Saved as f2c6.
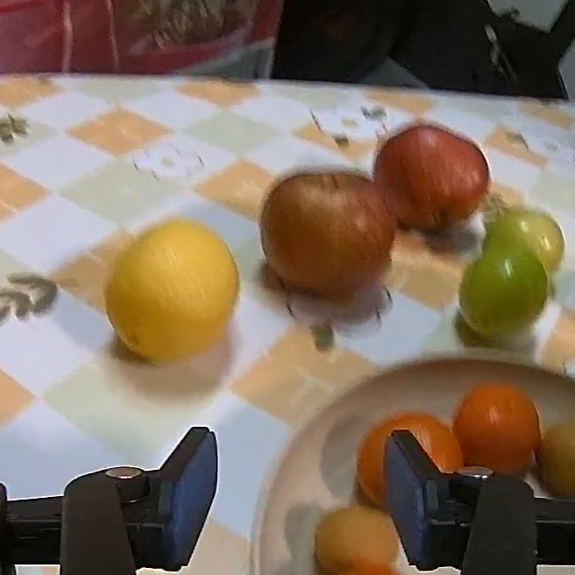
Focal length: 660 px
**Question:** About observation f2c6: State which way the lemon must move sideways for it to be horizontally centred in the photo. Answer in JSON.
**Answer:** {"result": "right"}

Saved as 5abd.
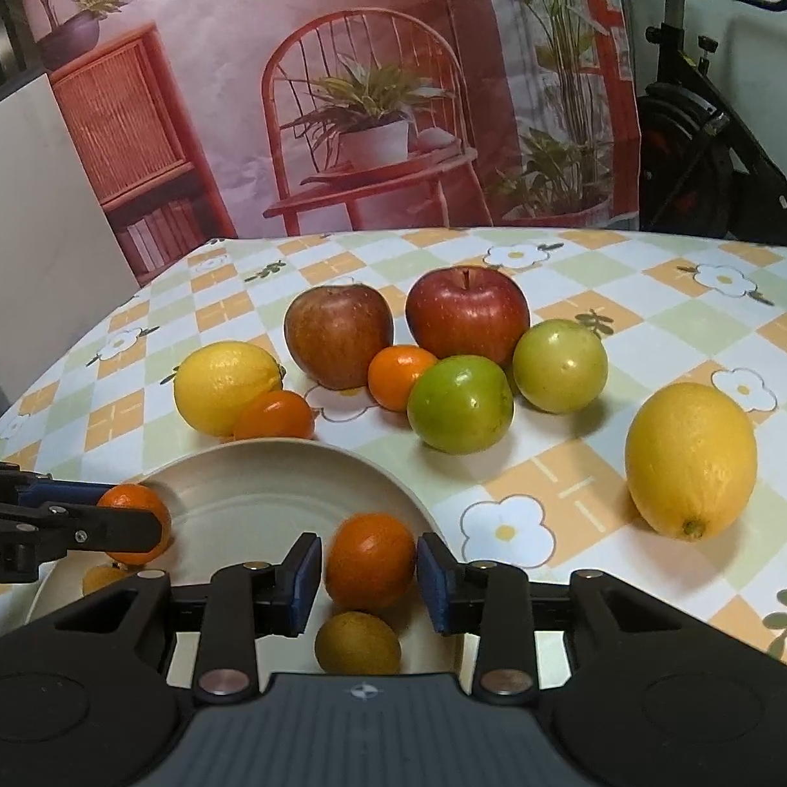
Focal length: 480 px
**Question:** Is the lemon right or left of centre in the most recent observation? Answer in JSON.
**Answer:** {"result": "left"}

